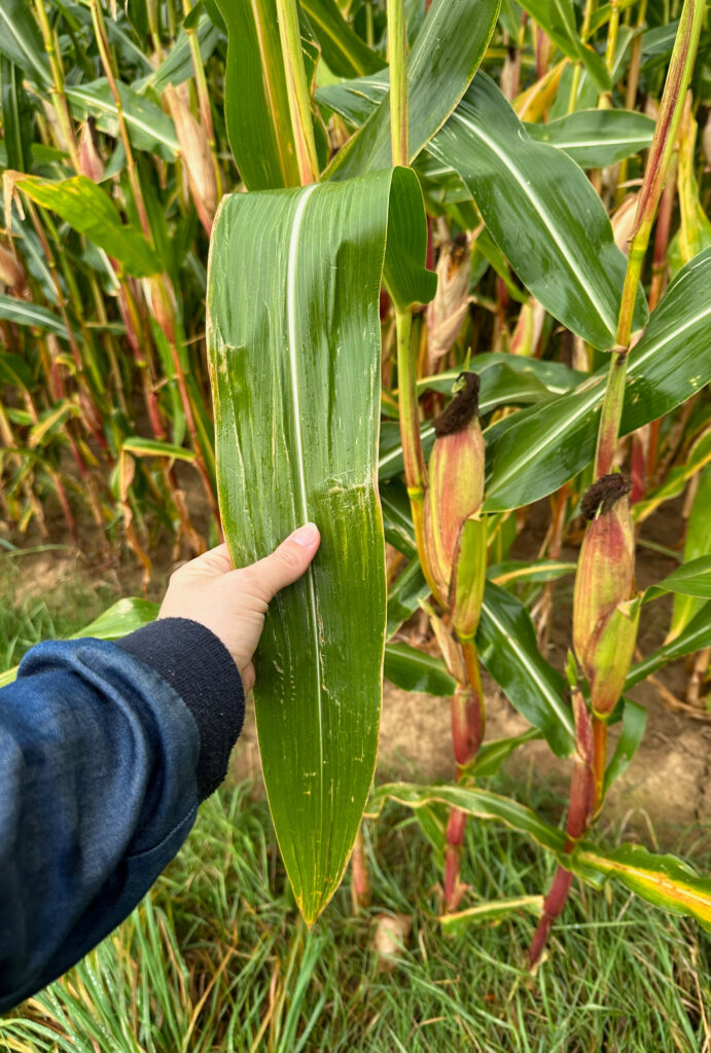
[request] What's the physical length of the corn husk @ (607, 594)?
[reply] ~0.191 m
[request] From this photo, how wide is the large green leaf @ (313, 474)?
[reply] ~0.098 m
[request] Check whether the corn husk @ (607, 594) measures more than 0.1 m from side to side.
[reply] no
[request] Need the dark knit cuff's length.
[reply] ~0.107 m
